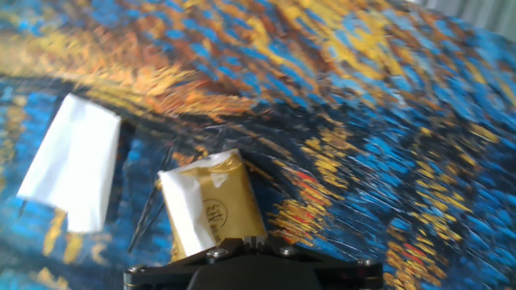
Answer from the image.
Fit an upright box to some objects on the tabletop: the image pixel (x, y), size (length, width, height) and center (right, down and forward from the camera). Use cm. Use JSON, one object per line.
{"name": "white paper packet", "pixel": [72, 170], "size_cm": [13.8, 10.1, 1.8], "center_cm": [-20.3, 2.3, 42.2]}

